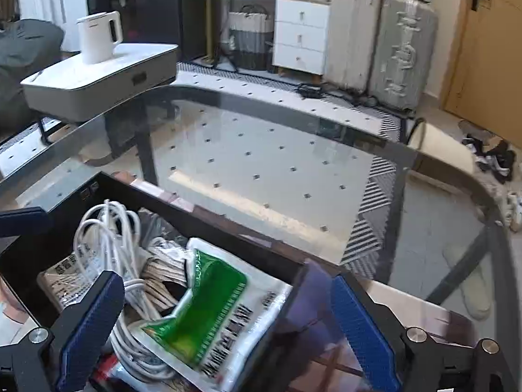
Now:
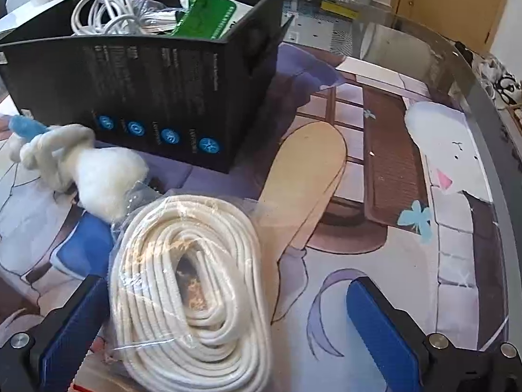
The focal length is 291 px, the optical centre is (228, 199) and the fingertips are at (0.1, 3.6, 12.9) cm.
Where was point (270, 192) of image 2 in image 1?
out of view
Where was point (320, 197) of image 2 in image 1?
out of view
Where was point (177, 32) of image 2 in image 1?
[175, 329]
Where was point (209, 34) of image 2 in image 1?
[208, 327]
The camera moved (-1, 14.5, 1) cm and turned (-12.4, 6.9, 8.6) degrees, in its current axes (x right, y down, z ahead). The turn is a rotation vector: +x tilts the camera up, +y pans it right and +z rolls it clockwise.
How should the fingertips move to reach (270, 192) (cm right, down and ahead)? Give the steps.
In image 1: out of view, so can't triangulate
Depth: about 14.8 cm
Right of the camera = (x - centre x) * depth / focal length = (270 - 228) * 14.8 / 291 = 2.1 cm
Down from the camera = (y - centre y) * depth / focal length = (192 - 199) * 14.8 / 291 = -0.4 cm
From the fingertips = (right, down, depth) - fingertips = (2.1, -0.4, 14.8) - (0.1, 3.6, 12.9) = (2.0, -4.0, 1.9) cm
Between the fingers? no
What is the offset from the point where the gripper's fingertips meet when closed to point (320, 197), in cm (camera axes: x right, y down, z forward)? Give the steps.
In image 1: out of view, so can't triangulate
Depth: about 14.6 cm
Right of the camera: about 4.8 cm
Down from the camera: about -0.1 cm
From the fingertips = (right, down, depth) - fingertips = (4.8, -0.1, 14.6) - (0.1, 3.6, 12.9) = (4.7, -3.7, 1.7) cm
Between the fingers? no
